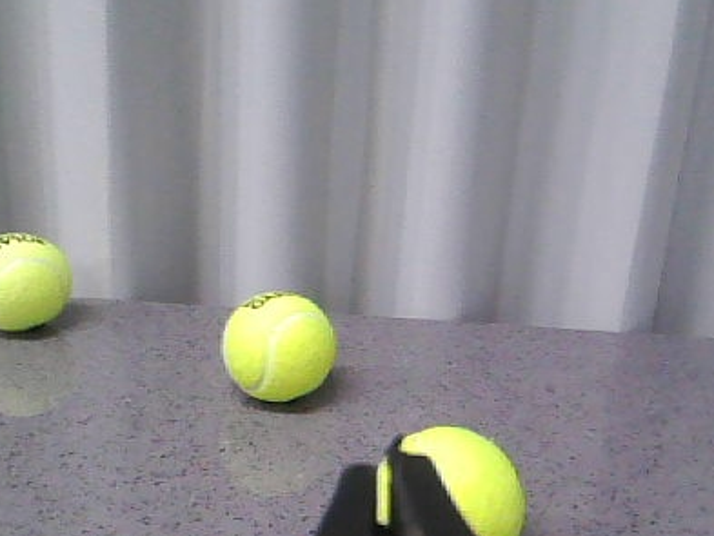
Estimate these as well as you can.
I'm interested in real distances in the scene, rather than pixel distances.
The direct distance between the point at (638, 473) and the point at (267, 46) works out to 0.374 m.
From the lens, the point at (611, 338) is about 0.679 m away.
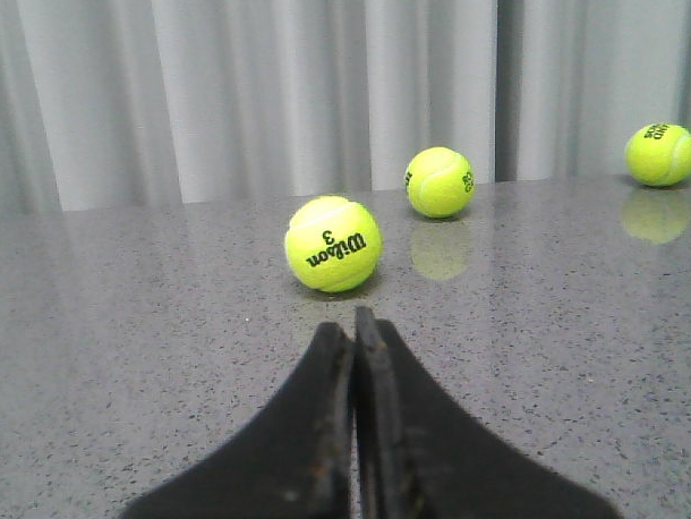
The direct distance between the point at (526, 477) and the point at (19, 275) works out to 0.511 m.
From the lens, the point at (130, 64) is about 0.631 m away.
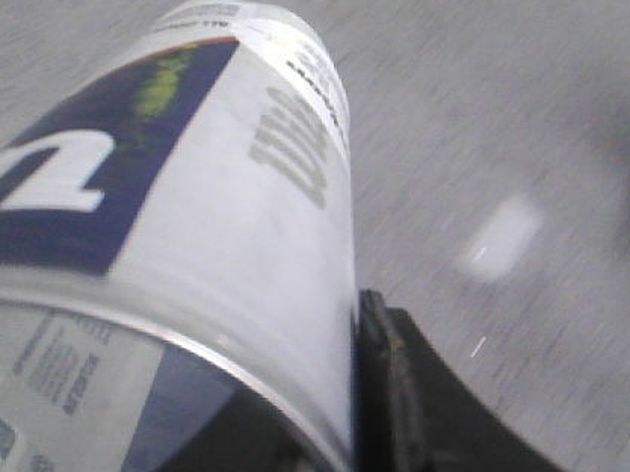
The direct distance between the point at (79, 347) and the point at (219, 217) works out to 0.069 m.
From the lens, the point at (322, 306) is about 0.106 m away.
